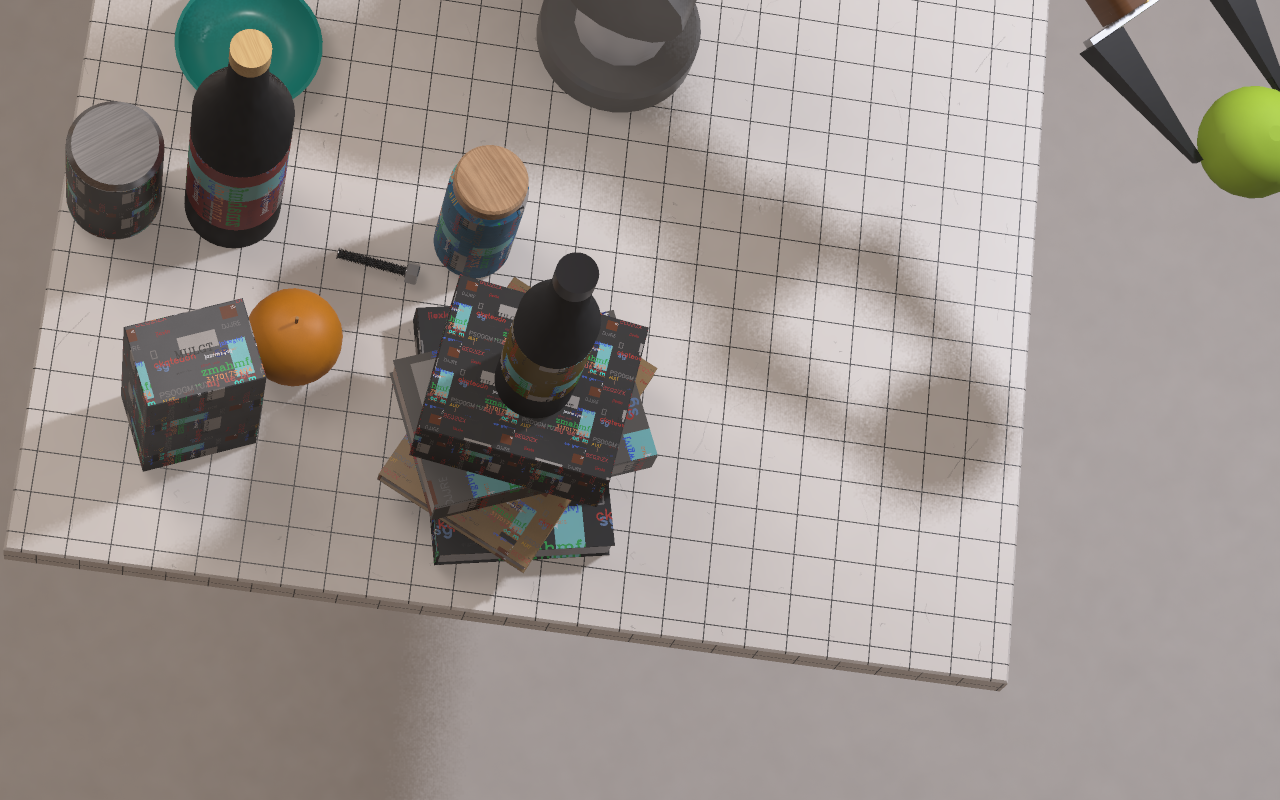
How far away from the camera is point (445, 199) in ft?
8.557

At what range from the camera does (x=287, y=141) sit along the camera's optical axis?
2.519m

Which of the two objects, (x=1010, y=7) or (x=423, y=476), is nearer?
(x=423, y=476)

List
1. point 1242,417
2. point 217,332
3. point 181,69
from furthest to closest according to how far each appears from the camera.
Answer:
point 1242,417 > point 181,69 > point 217,332

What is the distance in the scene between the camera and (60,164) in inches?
141.58

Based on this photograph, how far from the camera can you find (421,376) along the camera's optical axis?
2.586m

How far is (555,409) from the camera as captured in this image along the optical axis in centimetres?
250.8

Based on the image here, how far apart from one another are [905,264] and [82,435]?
2.217ft

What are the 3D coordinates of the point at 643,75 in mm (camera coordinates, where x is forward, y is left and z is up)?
(2737, -3, 262)

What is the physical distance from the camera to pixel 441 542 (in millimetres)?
2596

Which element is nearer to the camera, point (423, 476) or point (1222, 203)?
point (423, 476)

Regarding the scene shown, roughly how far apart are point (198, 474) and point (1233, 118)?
82.7 centimetres

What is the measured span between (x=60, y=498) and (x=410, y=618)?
0.948m

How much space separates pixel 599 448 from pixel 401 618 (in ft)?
3.361

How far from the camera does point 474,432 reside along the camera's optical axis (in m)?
2.506

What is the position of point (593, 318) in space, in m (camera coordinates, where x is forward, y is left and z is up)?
(2.378, 0.033, 0.057)

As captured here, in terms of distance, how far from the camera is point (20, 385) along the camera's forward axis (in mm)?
3514
